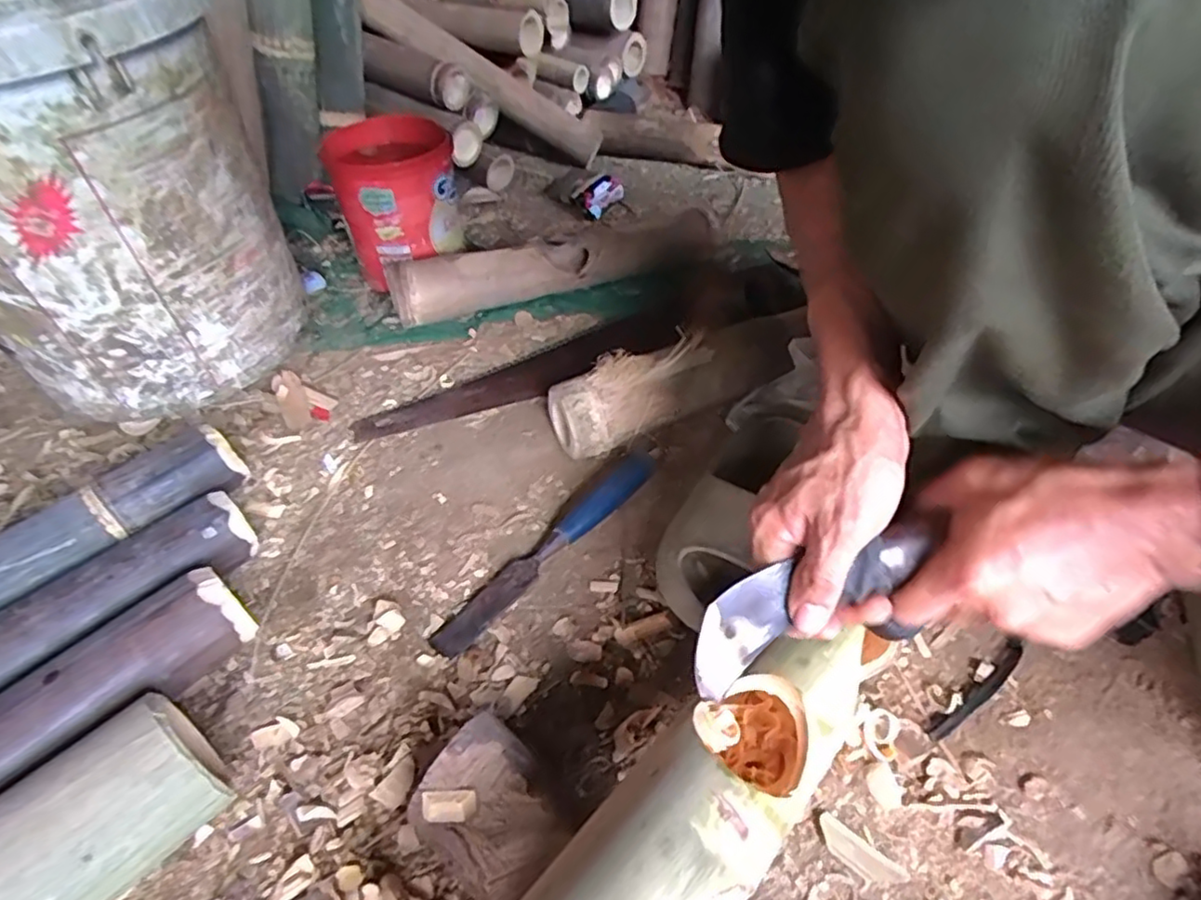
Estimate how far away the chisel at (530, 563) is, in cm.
53.1
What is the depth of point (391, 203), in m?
0.72
